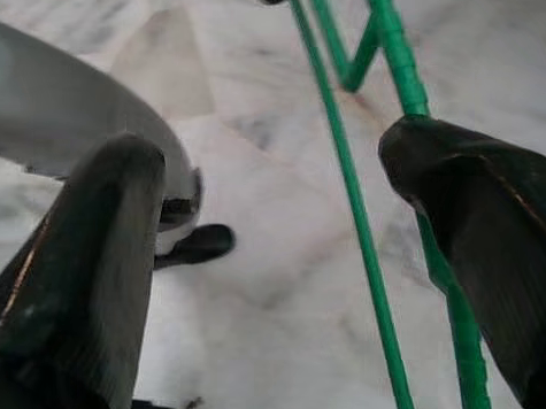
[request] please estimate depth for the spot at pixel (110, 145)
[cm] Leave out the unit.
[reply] 8.9
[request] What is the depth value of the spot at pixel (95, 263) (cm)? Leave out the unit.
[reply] 6.1
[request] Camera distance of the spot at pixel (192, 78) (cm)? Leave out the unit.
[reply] 99.7
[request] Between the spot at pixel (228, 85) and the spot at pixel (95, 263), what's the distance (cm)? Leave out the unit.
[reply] 97.5
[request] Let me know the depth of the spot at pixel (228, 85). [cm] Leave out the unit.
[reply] 99.5
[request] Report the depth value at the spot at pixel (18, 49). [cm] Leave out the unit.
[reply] 28.3
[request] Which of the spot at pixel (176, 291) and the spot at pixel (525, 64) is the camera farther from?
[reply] spot at pixel (525, 64)
